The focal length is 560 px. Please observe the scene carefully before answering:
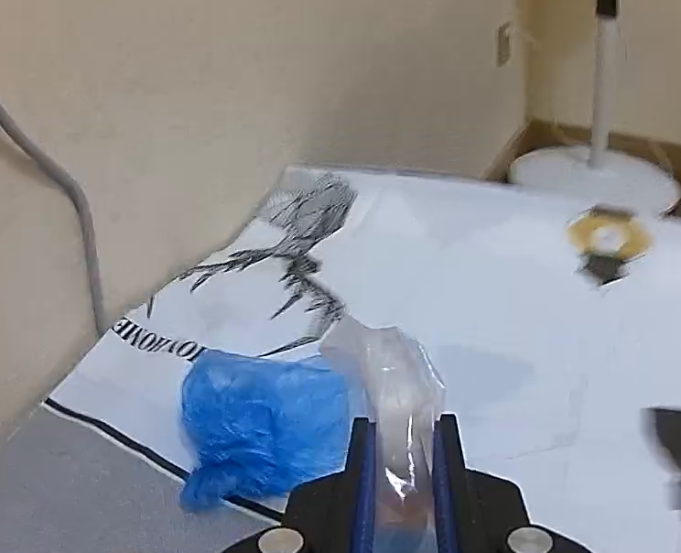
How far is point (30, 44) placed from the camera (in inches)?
10.35

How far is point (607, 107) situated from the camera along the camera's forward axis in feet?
3.545

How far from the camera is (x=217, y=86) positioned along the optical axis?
41.1 cm

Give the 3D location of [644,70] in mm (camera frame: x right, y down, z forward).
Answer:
(721, -513, 1154)

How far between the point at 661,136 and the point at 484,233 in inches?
43.86

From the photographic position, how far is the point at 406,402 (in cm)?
12.9

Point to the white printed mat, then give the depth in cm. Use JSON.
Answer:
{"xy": [586, 341], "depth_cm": 30.0}

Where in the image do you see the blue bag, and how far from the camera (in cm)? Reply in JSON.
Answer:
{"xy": [266, 422], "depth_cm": 25.3}

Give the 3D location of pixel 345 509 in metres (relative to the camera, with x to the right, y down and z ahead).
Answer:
(0.000, 0.039, 0.089)

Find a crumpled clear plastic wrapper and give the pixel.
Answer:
(393, 395)

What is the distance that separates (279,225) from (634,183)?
0.947m

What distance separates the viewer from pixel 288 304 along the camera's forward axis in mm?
363

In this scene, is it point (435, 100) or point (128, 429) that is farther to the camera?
point (435, 100)

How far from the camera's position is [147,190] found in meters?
0.372

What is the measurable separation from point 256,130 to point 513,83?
942mm

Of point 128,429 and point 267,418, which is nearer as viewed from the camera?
point 267,418

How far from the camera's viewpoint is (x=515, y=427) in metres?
0.258

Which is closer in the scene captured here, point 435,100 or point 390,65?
point 390,65

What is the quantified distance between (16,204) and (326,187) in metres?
0.270

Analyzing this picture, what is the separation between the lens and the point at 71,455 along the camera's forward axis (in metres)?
0.270
